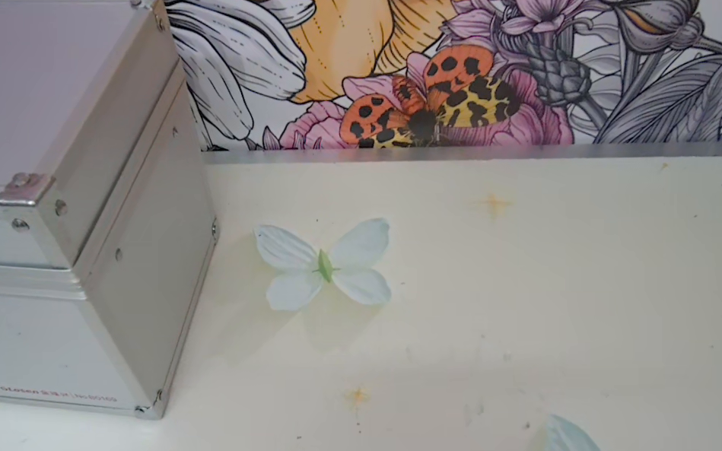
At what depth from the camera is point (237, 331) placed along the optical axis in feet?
1.103

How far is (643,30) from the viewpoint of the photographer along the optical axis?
17.94 inches

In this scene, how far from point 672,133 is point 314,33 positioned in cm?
33.3

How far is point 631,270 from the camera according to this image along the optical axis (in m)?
0.383

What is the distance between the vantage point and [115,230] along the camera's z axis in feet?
0.772

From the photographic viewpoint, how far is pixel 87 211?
0.213m

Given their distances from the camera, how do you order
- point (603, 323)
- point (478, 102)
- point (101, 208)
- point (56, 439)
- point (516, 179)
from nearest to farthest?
point (101, 208), point (56, 439), point (603, 323), point (516, 179), point (478, 102)

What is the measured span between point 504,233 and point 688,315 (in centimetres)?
12.8

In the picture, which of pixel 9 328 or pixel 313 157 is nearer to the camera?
pixel 9 328

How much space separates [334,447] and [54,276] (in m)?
0.171

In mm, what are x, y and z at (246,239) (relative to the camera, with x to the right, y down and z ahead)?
(-90, 13, 395)

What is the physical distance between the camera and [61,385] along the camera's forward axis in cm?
27.0

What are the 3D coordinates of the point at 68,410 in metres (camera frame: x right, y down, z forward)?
(-0.184, 0.107, 0.289)

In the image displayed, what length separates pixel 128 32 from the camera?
263mm

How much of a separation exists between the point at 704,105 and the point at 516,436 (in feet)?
1.161

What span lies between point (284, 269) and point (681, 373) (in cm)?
26.4

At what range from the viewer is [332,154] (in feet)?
1.582

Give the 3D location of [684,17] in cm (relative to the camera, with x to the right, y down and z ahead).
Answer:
(24.1, -14.0, 45.1)

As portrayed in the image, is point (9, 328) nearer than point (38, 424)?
Yes

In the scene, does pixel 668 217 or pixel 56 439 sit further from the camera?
pixel 668 217

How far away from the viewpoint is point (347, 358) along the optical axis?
324 millimetres

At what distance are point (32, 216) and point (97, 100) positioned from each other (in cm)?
6.2

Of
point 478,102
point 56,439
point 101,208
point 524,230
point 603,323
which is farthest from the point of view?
point 478,102
